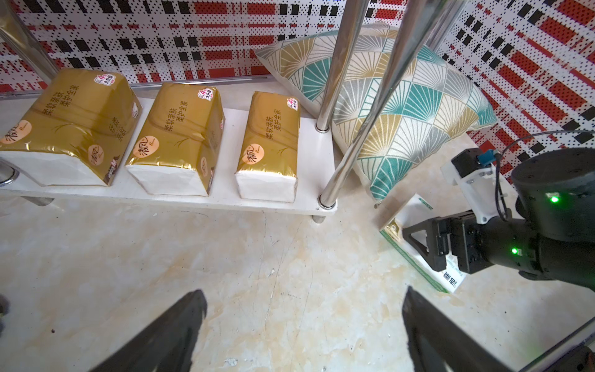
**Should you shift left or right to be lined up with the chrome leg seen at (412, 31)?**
I'm going with right.

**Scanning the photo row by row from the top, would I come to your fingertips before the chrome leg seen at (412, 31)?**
Nope.

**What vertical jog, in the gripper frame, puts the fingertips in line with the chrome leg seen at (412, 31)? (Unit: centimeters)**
The gripper should go 10.9 cm up.

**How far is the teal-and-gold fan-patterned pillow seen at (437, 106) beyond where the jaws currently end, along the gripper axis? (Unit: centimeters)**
It's 33.6 cm.

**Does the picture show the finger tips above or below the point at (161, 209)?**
In the picture, the finger tips are below the point at (161, 209).

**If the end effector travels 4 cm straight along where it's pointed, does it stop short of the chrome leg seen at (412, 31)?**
Yep.

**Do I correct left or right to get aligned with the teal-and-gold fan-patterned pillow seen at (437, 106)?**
Right, that's it.

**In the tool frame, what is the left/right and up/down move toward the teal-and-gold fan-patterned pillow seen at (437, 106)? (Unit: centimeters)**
Shift 25.0 cm right and 3.3 cm up.

